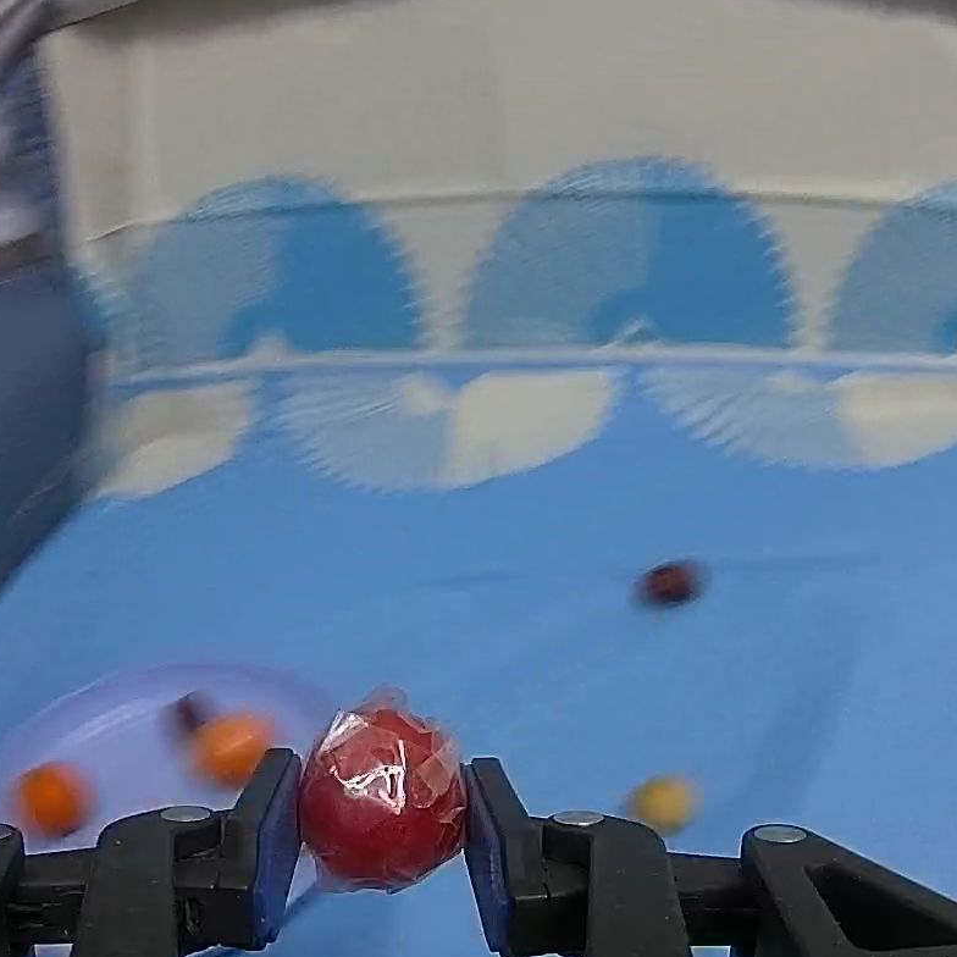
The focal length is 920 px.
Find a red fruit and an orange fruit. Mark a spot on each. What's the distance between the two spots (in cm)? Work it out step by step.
Red fruit: pixel (381, 798), depth ≈ 12.8 cm
Orange fruit: pixel (232, 743), depth ≈ 42.1 cm
Offset in the image plane ≈ 8.8 cm
Depth offset = 42.1 - 12.8 = 29.3 cm
Distance = √(offset in the image plane² + depth offset²) = √(8.8² + 29.3²) = 30.6 cm
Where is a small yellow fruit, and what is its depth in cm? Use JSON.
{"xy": [667, 798], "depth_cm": 36.0}
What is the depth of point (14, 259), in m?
0.833
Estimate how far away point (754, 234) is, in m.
0.642
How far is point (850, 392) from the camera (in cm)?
63.0
